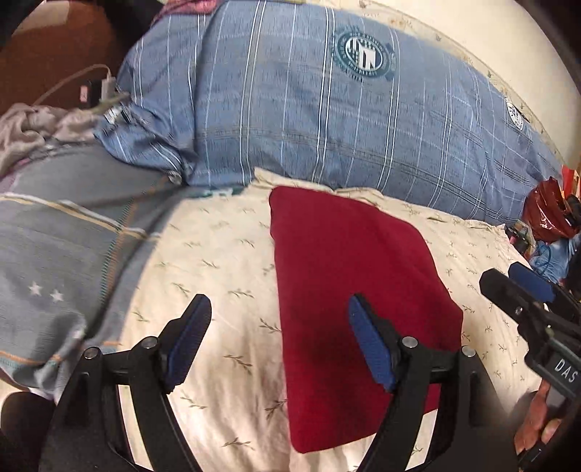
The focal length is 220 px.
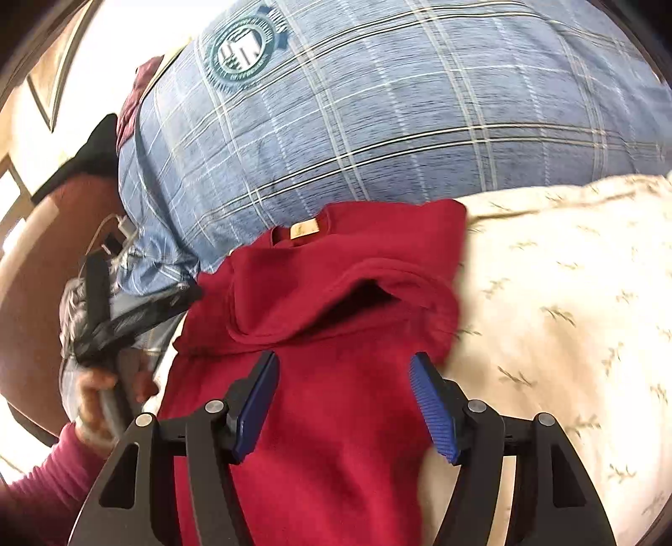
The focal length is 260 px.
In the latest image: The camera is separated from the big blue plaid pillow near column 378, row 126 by 0.25 meters.
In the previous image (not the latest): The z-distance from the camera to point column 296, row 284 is 0.18 meters.
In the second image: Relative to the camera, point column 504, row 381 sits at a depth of 0.13 meters.
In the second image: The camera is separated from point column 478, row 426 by 0.06 meters.
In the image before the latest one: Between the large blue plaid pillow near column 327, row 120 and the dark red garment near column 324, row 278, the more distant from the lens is the large blue plaid pillow.
